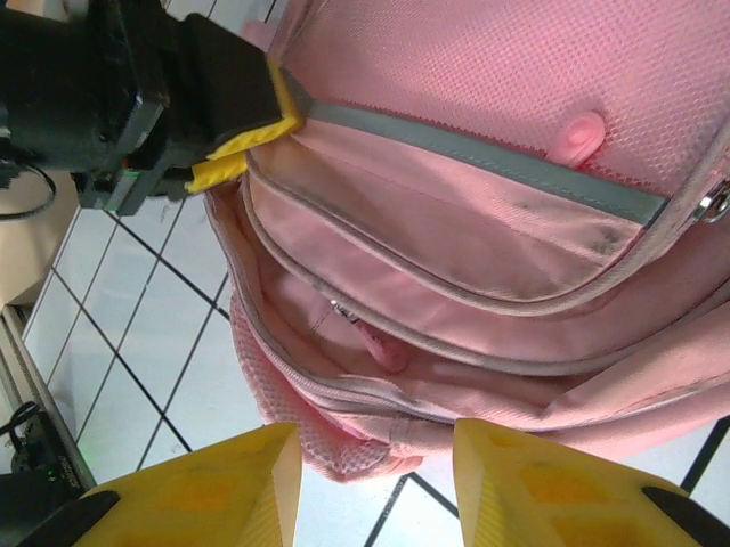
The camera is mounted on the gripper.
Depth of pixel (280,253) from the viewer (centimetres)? Approximately 22.6 centimetres.
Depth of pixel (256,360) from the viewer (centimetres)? Approximately 22.3 centimetres.
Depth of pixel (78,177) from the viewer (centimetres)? Approximately 19.6 centimetres.
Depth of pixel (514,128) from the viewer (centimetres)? Approximately 15.8 centimetres.
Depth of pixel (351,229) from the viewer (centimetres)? Approximately 18.8 centimetres.
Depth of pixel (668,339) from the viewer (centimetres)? Approximately 13.5 centimetres.
